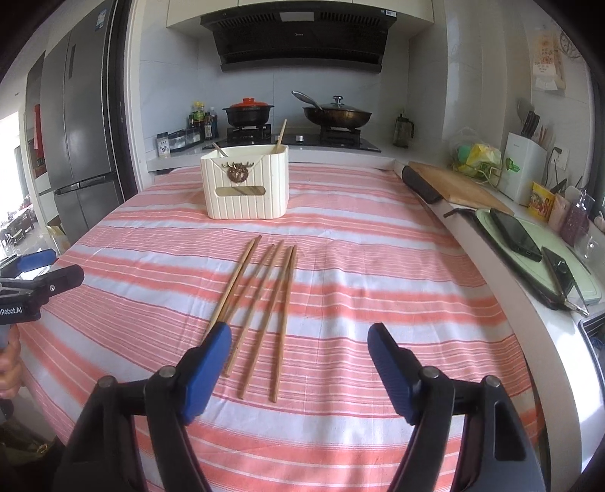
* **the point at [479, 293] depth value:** 10.7 inches.
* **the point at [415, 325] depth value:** 9.4 inches.
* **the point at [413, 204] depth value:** 20.7 inches.
